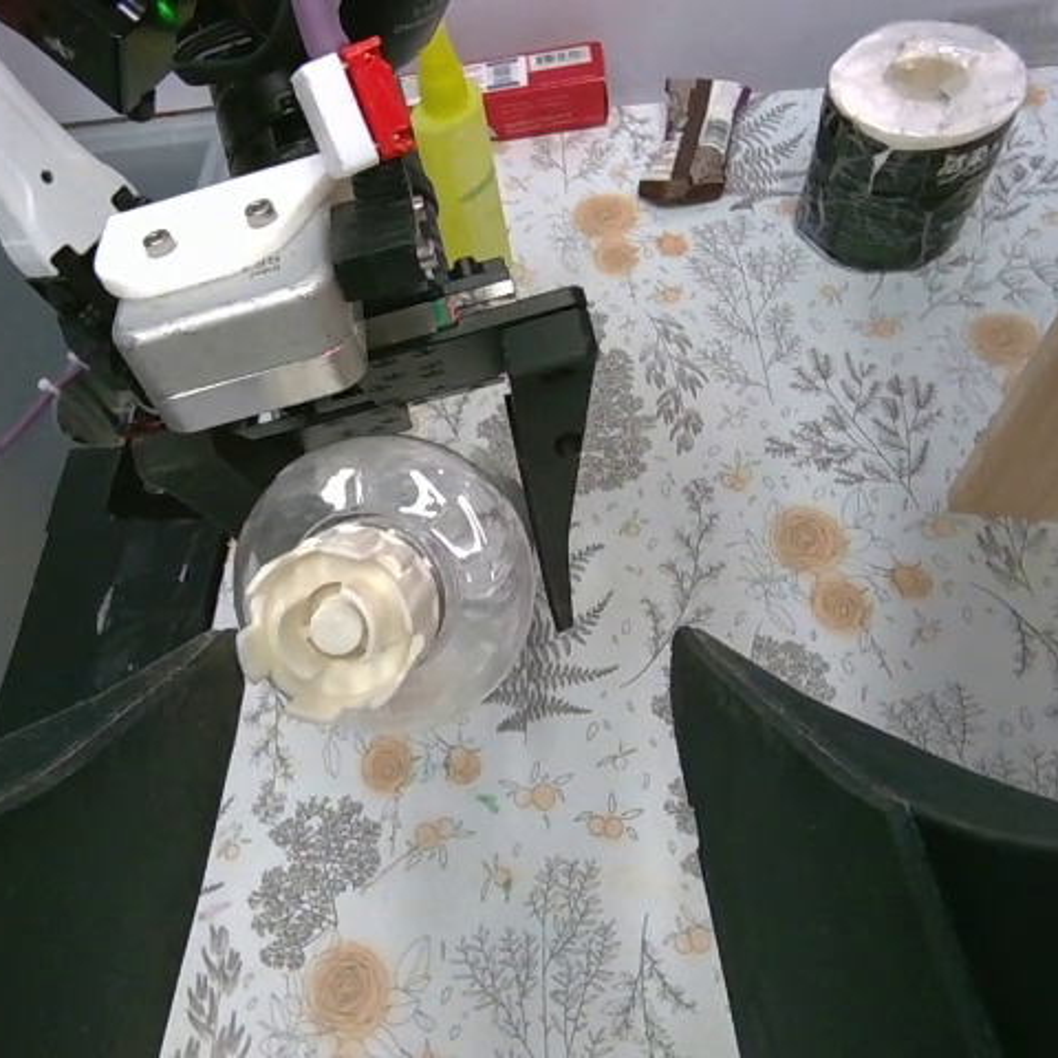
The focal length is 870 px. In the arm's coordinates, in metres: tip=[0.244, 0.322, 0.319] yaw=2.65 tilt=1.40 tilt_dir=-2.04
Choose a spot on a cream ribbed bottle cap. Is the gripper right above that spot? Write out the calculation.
Cream ribbed bottle cap: at (336, 627)
Where the gripper would land: (557, 898)
Error right in the image ≈ -0.019 m
Error up in the image ≈ 0.002 m
Image right, in the arm's axes = (cos(yaw), sin(yaw)) = (cos(2.65), sin(2.65)) = (-0.882, 0.472)
Image up, in the arm's axes = (-sin(yaw), cos(yaw)) = (-0.472, -0.882)
Move = error right × image right + error up × image up = -0.019 × (-0.882, 0.472) + 0.002 × (-0.472, -0.882) = (0.016, -0.011) m
Target = tip + move = (0.244, 0.322) + (0.016, -0.011) = (0.260, 0.311) m
Distance to move = √(0.016² + (-0.011)²) = 0.019 m
Lined up (within 0.02 m)? 0.019 < 0.02, so yes
